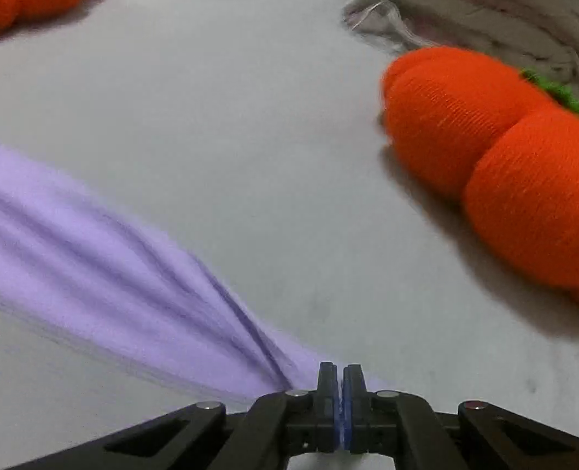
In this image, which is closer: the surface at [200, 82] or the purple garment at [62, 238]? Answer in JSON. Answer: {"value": "purple garment at [62, 238]"}
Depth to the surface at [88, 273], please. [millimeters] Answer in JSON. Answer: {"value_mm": 197}
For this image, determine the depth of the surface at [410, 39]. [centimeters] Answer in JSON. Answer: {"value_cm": 66.0}
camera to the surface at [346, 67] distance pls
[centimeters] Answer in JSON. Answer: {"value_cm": 53.7}
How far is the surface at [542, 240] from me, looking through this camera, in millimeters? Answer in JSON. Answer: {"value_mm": 240}
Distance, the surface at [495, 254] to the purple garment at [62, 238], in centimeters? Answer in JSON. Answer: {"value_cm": 31.5}
